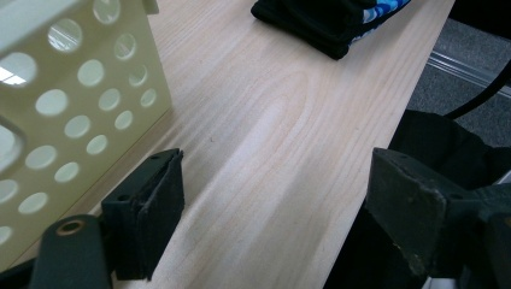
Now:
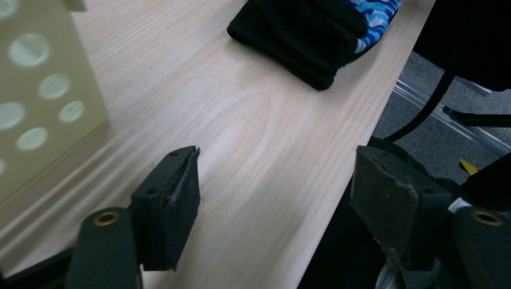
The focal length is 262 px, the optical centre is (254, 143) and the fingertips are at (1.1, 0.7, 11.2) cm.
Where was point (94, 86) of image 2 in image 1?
[162, 78]
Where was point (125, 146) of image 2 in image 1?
[187, 126]
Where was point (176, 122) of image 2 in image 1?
[226, 103]
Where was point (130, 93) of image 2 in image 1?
[186, 84]
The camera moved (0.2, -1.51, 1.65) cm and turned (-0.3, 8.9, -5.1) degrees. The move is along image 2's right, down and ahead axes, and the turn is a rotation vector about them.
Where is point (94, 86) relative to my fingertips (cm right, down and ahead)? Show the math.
In image 1: (162, 78)
Lens distortion: small
Without the rotation = (162, 78) rotated by (0.3, -8.9, 5.1) degrees = (120, 62)
Parallax in x = 120 - 94 = 26 px
Pixels from centre = 120 - 254 = -134 px
Depth = (focal length * move right - pixels from centre * move ahead) / parallax = (262 * 0.2 - (-134) * 1.65) / 26 = (52.4 - (-221.1)) / 26 = 273.5 / 26 = 10.5 cm
Right of the camera = (x - centre x) * depth / focal length = (94 - 254) * 10.5 / 262 = -6.4 cm
Down from the camera = (y - centre y) * depth / focal length = (86 - 143) * 10.5 / 262 = -2.3 cm
From the fingertips = (right, down, depth) - fingertips = (-6.4, -2.3, 10.5) - (1.1, 0.7, 11.2) = (-7.5, -3.0, -0.7) cm
Would the fingertips close on that exact spot? no
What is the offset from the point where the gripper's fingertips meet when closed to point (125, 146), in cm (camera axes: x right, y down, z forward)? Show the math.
In image 1: (187, 126)
Lens distortion: small
Without the rotation = (187, 126) rotated by (0.3, -8.9, 5.1) degrees = (143, 116)
Parallax in y = 116 - 146 = -30 px
Pixels from centre = 116 - 143 = -27 px
Depth = (focal length * move down - pixels from centre * move ahead) / parallax = (262 * (-1.51) - (-27) * 1.65) / (-30) = (-395.62 - (-44.55)) / (-30) = -351.07 / (-30) = 11.7 cm
Right of the camera = (x - centre x) * depth / focal length = (125 - 254) * 11.7 / 262 = -5.8 cm
Down from the camera = (y - centre y) * depth / focal length = (146 - 143) * 11.7 / 262 = 0.1 cm
From the fingertips = (right, down, depth) - fingertips = (-5.8, 0.1, 11.7) - (1.1, 0.7, 11.2) = (-6.9, -0.6, 0.5) cm
Would the fingertips close on that exact spot? no
